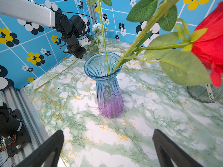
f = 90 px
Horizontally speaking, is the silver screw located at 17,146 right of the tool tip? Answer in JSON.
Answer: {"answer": false}
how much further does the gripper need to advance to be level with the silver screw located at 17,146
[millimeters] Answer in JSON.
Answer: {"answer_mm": 138}
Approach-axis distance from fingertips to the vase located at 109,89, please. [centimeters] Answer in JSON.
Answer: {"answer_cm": 17}
